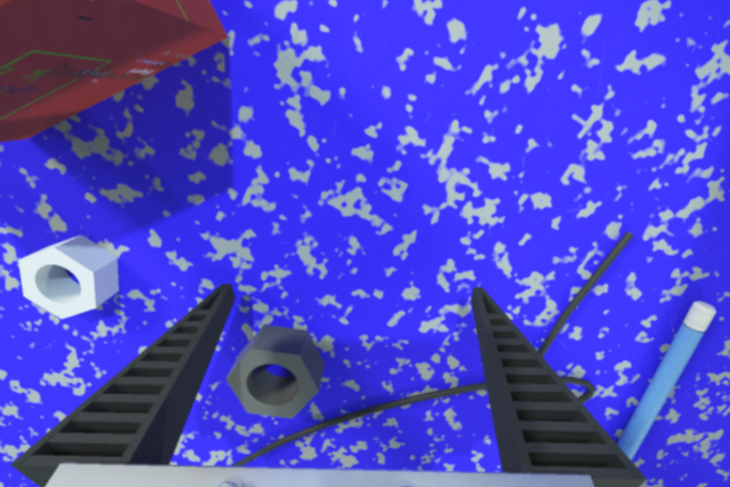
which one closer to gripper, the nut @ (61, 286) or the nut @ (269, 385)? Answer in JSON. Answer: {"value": "nut @ (269, 385)"}
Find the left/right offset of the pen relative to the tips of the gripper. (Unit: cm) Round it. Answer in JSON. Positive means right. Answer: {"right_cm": 13}
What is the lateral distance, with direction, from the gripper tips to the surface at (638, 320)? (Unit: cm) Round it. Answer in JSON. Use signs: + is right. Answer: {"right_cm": 12}
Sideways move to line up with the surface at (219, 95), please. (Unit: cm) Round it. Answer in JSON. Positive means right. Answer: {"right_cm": -5}
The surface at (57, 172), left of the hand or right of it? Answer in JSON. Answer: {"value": "left"}
